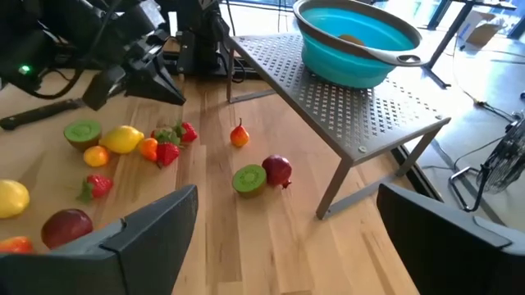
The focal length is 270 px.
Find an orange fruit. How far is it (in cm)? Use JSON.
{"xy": [95, 154], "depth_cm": 37.6}
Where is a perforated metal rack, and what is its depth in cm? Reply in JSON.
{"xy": [365, 120], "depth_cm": 35.3}
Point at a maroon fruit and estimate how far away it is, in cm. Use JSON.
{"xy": [70, 224], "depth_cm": 28.9}
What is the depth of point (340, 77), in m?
0.379
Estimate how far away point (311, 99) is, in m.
0.367
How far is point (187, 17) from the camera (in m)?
0.512
